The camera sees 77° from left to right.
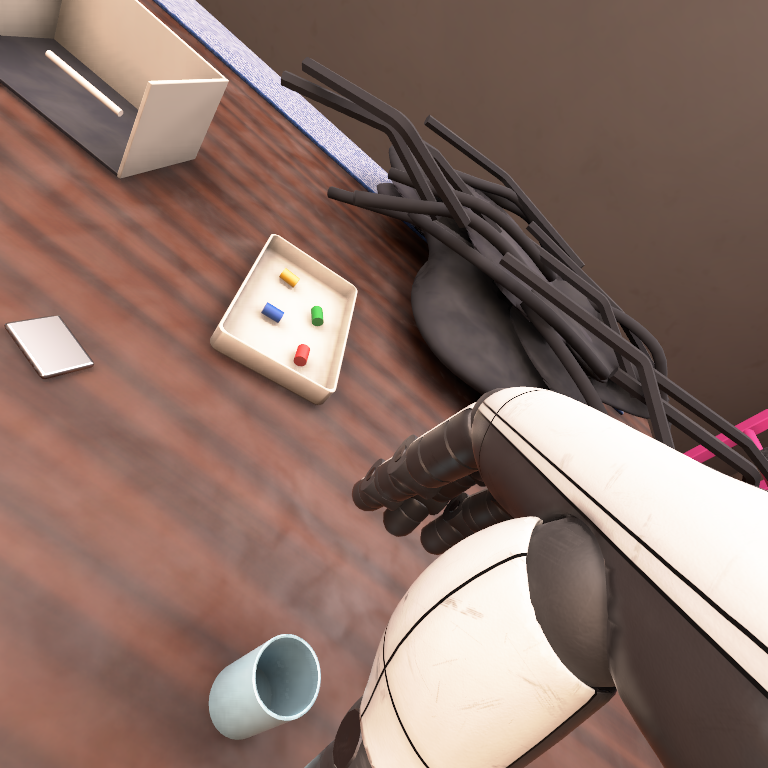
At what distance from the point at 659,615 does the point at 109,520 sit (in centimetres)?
28.2

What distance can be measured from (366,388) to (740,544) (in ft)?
1.383

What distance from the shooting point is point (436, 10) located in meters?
1.496

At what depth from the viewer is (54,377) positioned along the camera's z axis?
0.994ft

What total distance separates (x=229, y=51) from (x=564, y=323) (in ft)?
2.293

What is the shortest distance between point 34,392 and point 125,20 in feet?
1.380

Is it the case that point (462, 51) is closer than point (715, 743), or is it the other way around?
point (715, 743)

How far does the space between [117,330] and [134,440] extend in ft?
0.302

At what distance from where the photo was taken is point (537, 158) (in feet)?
5.370

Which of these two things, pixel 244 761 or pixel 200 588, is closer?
pixel 244 761

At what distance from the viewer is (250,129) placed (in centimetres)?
68.6

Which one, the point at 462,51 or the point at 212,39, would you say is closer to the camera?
the point at 212,39

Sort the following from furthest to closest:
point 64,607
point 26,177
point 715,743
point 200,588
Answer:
point 26,177, point 200,588, point 64,607, point 715,743

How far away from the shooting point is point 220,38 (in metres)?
0.805

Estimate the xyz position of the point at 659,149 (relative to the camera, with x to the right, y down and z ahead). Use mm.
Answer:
(872, -742, 1536)

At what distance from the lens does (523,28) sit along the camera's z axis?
1.465 m

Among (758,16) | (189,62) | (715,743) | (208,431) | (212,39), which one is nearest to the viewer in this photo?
(715,743)

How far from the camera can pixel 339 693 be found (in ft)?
0.960

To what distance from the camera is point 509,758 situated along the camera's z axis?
9.5 centimetres

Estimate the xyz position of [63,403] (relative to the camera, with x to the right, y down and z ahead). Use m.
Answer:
(-0.196, 0.012, 0.297)

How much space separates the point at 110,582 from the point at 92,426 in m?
0.096

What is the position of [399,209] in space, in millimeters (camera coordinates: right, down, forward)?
(17, -195, 541)

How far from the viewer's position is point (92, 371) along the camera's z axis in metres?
0.321
